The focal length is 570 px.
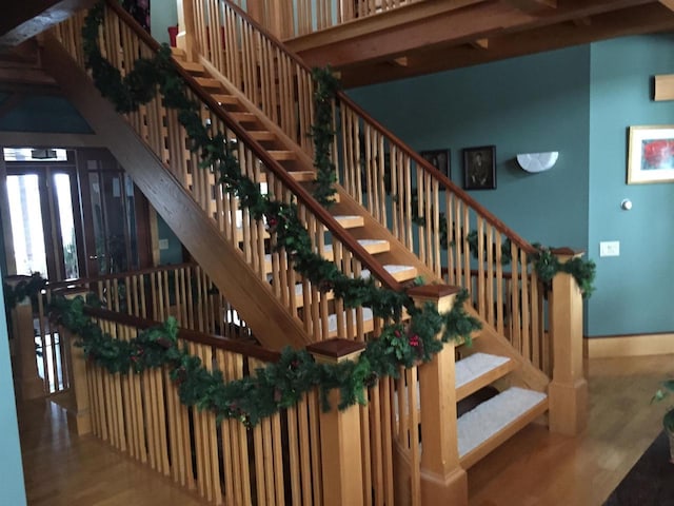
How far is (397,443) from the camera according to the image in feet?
9.16

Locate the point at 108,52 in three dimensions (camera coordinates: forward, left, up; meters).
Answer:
(4.49, 1.81, 1.59)

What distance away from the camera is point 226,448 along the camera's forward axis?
2.82 meters

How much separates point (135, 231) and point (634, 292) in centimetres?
574

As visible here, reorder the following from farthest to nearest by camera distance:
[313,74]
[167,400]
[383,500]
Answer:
[313,74] > [167,400] > [383,500]

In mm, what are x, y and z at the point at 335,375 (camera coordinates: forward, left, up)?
(2189, 6, -475)

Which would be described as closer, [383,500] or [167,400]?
[383,500]

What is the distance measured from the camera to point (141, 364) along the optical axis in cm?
317

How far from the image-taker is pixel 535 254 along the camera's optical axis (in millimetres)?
3691

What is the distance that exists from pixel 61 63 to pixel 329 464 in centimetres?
431

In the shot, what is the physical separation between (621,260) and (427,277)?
2.03m

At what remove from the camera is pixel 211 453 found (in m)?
2.94

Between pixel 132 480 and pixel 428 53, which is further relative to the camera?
pixel 428 53

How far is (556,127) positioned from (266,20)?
2.96 metres

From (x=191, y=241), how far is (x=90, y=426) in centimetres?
145

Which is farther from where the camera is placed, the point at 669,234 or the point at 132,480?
the point at 669,234

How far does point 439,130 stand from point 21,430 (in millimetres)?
4533

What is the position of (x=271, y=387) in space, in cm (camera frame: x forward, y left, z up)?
(240, 28, -57)

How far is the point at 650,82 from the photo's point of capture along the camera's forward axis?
488 cm

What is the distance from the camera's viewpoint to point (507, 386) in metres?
3.95

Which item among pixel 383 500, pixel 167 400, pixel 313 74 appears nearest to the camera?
pixel 383 500

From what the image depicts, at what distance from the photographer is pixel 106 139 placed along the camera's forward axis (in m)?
4.59

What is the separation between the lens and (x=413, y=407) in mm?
2605
